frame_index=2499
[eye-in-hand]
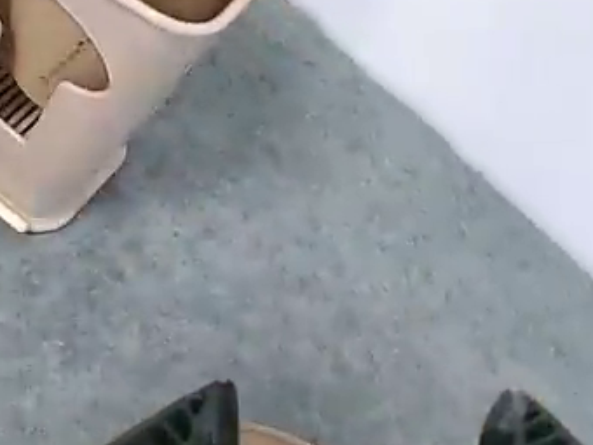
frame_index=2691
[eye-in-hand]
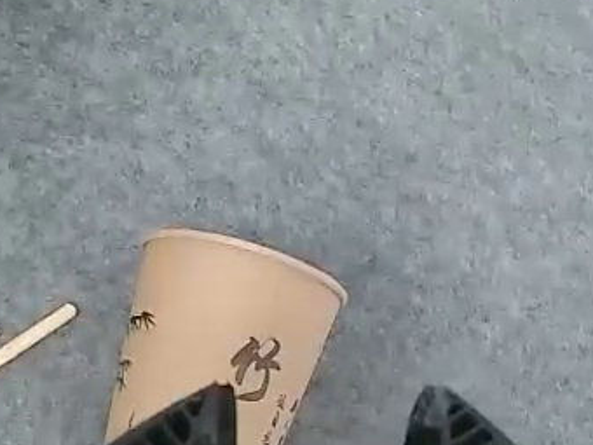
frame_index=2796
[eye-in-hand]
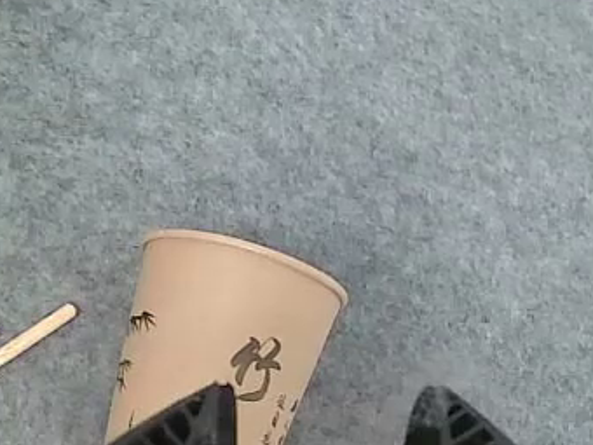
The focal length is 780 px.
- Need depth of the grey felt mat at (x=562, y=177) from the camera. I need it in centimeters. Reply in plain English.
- The camera is 41.4 cm from the grey felt mat at (x=562, y=177).
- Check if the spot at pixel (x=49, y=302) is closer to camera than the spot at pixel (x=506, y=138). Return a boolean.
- True
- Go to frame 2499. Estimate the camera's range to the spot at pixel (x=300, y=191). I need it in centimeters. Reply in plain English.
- That's 41.6 cm.
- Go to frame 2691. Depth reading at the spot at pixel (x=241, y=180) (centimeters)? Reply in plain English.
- Approximately 33.5 cm.
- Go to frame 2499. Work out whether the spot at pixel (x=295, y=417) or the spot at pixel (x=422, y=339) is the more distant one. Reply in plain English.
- That would be the spot at pixel (x=422, y=339).
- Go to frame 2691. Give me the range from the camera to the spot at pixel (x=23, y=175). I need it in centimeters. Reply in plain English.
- About 29.8 cm.
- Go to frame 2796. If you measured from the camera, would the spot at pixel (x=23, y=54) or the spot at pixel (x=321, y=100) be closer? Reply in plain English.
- Should be the spot at pixel (x=23, y=54).
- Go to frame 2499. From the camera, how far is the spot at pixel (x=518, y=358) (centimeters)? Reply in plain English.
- It's 45.6 cm away.
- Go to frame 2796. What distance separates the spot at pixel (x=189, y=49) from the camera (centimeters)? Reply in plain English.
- The spot at pixel (x=189, y=49) sits about 34.4 cm away.
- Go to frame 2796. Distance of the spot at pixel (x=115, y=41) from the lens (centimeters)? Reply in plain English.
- Looks like 33.0 cm.
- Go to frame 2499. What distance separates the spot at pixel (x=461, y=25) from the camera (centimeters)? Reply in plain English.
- Maybe 42.9 cm.
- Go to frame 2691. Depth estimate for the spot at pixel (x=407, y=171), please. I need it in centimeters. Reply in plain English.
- Depth: 37.3 cm.
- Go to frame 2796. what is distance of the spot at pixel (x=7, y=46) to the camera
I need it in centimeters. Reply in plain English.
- About 31.1 cm.
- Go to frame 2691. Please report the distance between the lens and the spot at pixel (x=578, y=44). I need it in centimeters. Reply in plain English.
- It's about 44.9 cm away.
